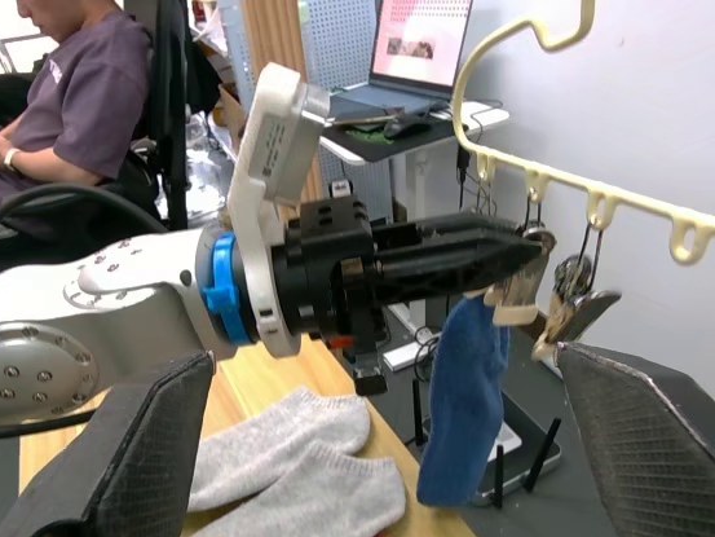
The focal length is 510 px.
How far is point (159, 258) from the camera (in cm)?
21.7
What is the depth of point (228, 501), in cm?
37.6
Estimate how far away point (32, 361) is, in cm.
20.8
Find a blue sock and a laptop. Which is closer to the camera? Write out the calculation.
Blue sock: at (473, 348), depth ~ 28.6 cm
Laptop: at (422, 32), depth ~ 129.4 cm
Depths: 28.6 < 129.4
Closer to the camera: blue sock
